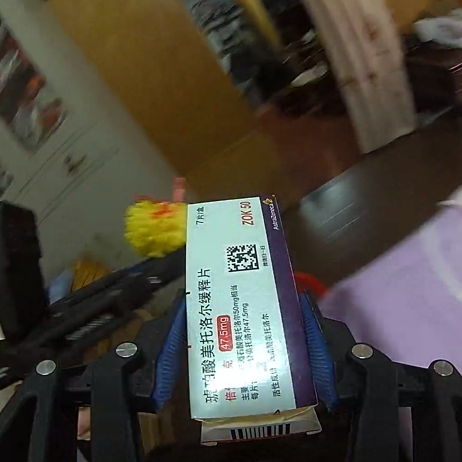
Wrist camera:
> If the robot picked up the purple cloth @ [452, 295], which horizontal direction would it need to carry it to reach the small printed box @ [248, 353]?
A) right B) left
B) left
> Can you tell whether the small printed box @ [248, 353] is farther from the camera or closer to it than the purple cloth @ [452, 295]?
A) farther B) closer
B) closer
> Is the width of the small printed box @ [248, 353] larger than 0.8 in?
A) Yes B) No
A) Yes
